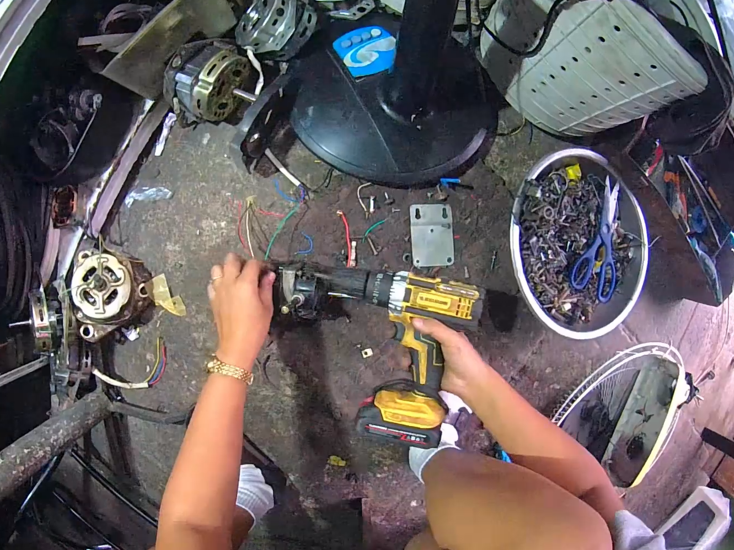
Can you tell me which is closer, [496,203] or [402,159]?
[402,159]

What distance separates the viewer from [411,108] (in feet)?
1.46

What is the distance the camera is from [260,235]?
0.54m

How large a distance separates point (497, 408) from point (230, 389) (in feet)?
1.02

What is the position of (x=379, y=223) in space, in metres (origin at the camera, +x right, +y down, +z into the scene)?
(0.019, -0.080, 0.525)

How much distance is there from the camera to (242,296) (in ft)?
1.31

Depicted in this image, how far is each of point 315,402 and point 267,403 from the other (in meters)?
0.09

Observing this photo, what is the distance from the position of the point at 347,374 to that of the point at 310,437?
0.15m

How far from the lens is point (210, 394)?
332mm

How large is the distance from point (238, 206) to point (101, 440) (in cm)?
68.8

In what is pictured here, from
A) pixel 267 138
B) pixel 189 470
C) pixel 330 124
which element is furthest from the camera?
pixel 267 138

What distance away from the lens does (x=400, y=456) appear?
1.903 ft

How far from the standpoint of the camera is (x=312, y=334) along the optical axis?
0.55m

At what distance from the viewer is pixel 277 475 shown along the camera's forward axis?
22.40 inches

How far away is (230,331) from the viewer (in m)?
0.38

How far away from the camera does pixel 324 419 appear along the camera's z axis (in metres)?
0.57

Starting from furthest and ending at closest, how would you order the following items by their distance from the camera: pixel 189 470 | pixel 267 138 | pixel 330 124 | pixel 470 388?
1. pixel 267 138
2. pixel 330 124
3. pixel 470 388
4. pixel 189 470

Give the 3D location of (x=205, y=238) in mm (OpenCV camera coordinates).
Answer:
(-274, -66, 536)

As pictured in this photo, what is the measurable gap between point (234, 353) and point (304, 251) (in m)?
0.20

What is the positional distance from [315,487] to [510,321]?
1.619ft

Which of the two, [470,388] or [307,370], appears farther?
[307,370]

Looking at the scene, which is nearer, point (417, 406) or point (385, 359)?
point (417, 406)

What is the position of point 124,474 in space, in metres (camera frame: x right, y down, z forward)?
(-0.573, 0.476, 0.556)
